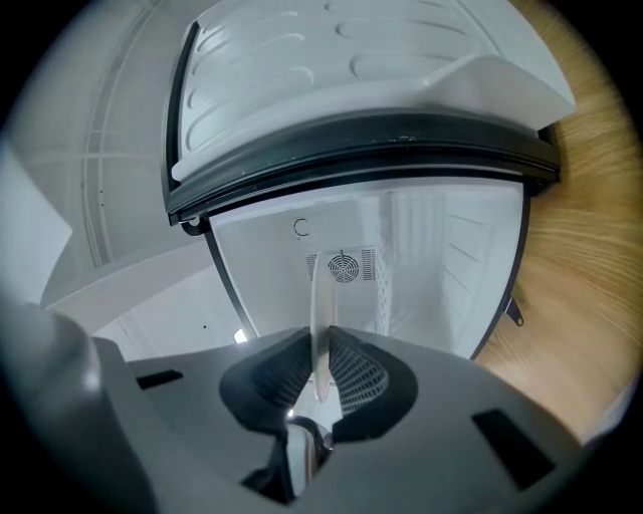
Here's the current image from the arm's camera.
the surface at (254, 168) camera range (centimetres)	9.5
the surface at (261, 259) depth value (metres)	0.280
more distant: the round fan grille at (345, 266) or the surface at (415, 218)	round fan grille at (345, 266)
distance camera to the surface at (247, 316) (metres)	0.238
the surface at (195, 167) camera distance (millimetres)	105
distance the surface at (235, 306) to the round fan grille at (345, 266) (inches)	10.4
